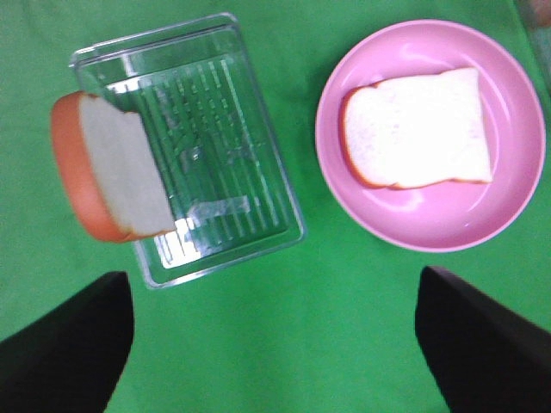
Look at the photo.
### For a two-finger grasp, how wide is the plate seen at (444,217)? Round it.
21 centimetres

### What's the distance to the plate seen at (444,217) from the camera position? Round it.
40 centimetres

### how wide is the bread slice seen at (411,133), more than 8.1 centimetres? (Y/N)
Y

